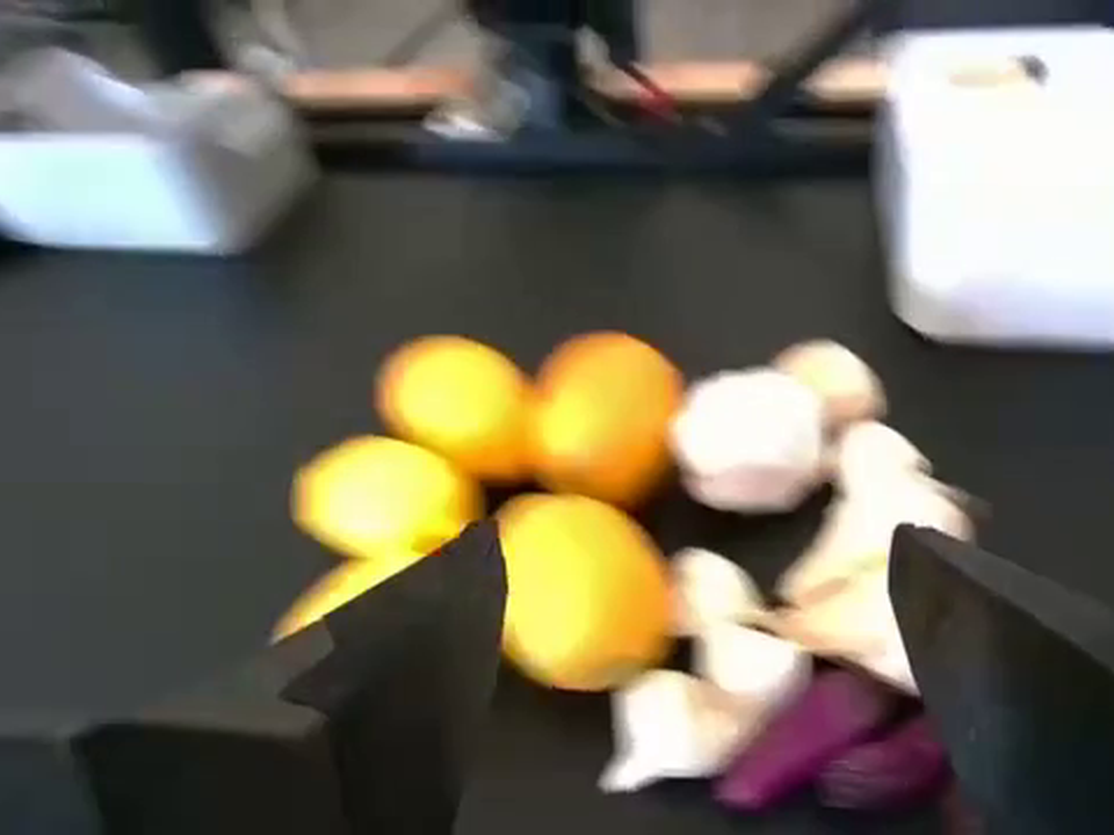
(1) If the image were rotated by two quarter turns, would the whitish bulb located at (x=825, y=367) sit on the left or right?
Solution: Left
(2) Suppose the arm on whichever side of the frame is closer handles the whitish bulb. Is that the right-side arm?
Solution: Yes
